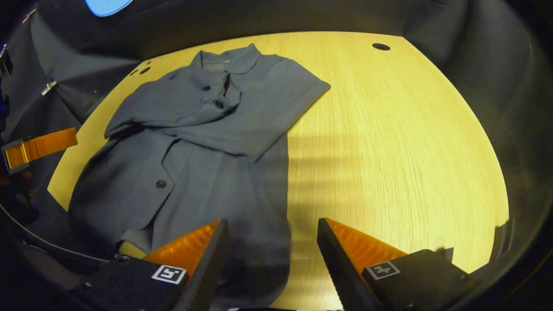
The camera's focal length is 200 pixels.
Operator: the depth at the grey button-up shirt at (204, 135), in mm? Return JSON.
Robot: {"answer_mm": 287}
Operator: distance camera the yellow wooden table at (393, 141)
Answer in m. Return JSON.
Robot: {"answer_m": 0.257}
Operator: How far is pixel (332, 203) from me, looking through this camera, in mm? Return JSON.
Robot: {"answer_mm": 220}
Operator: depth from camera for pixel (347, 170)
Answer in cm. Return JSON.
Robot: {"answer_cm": 24.3}
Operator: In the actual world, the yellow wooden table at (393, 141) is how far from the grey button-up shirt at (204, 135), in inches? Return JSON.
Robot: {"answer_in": 11.3}
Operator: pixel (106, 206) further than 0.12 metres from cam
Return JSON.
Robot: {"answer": true}
